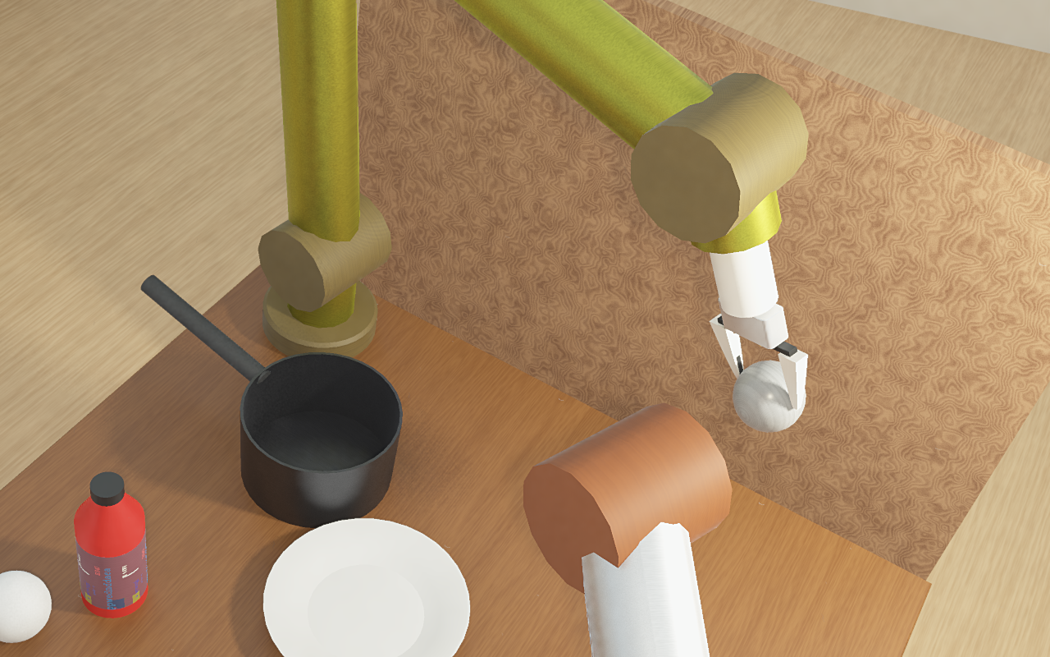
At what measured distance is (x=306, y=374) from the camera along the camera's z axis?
5.069 ft

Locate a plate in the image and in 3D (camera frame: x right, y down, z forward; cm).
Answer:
(366,594), at (-16.2, 27.1, 142.6)

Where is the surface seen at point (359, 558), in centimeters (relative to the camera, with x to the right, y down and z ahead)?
(-17.2, 23.9, 145.3)

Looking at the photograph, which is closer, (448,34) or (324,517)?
(324,517)

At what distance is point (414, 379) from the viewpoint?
5.424 ft

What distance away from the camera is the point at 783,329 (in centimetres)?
122.5

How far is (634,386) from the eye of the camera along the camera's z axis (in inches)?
72.42

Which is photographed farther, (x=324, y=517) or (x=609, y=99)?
(x=324, y=517)

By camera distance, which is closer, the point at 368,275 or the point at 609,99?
the point at 609,99

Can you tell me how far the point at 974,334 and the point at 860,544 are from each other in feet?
1.261

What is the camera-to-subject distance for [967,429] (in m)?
1.614

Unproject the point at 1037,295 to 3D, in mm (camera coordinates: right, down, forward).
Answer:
(539, -35, 1470)

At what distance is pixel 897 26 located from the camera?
12.258 ft

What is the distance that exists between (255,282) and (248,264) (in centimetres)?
98.3

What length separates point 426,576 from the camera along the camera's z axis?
144.6cm

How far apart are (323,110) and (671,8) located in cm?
38.7

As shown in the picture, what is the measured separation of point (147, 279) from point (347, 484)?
1.067ft

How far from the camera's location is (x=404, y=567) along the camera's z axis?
145.3 cm
